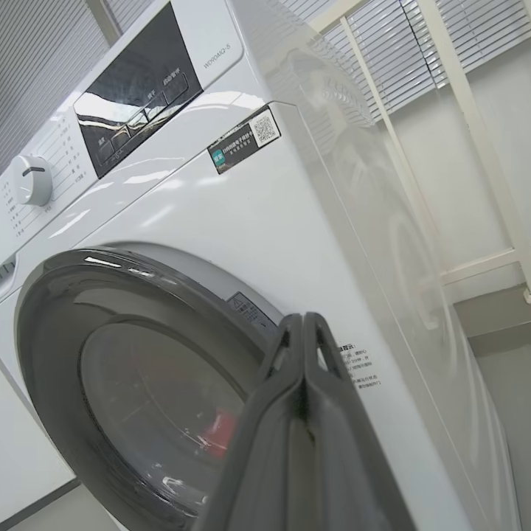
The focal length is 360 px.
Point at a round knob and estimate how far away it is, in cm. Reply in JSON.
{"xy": [33, 178], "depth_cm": 36.0}
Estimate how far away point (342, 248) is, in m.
0.258
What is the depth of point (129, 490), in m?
0.503
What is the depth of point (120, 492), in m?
0.498
